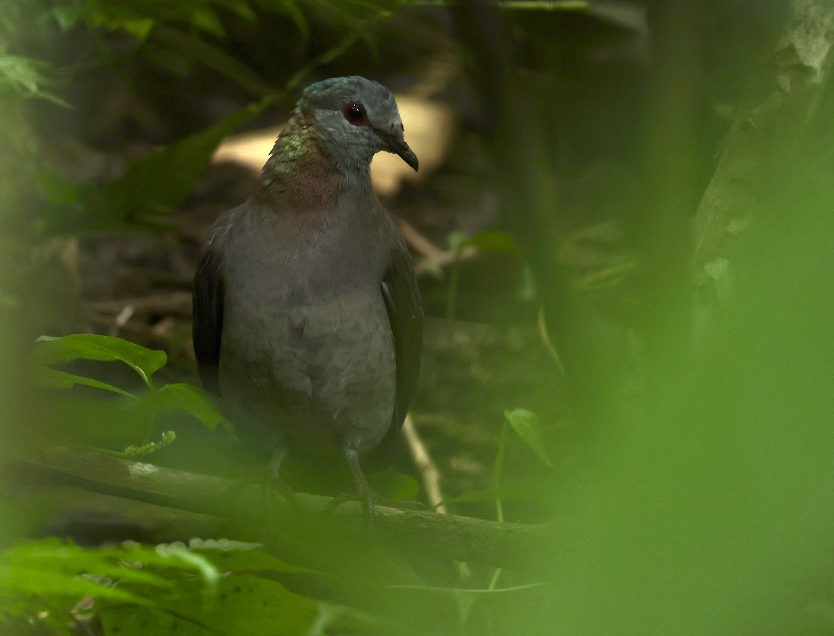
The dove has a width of 12.1 centimeters.
